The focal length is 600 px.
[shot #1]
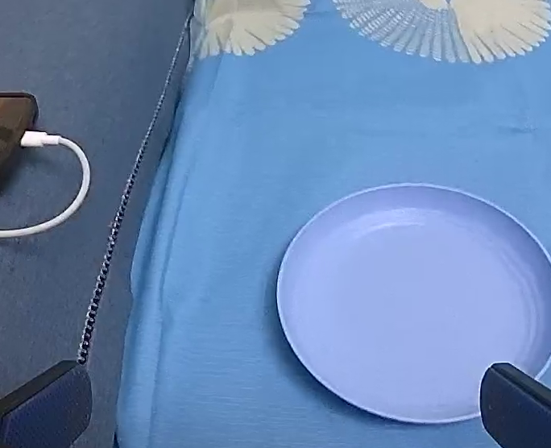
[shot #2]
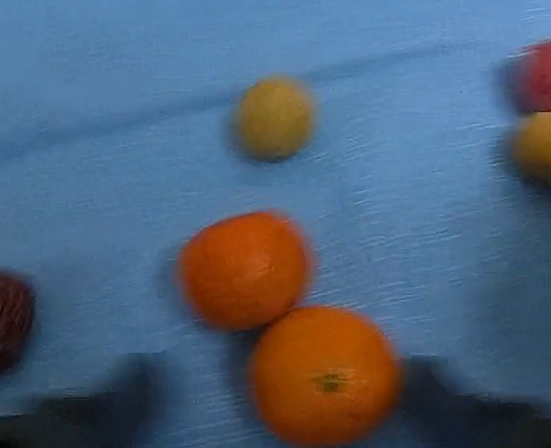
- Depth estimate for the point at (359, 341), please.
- 14.2 centimetres, roughly.
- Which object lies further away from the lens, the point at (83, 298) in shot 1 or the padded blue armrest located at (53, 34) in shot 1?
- It would be the padded blue armrest located at (53, 34) in shot 1.
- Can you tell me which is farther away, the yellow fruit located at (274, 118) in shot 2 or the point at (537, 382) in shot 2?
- The yellow fruit located at (274, 118) in shot 2, it's more distant.
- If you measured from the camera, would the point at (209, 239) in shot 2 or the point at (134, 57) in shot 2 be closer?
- The nearer one is the point at (209, 239) in shot 2.
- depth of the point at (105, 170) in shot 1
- About 42.2 centimetres from the camera.
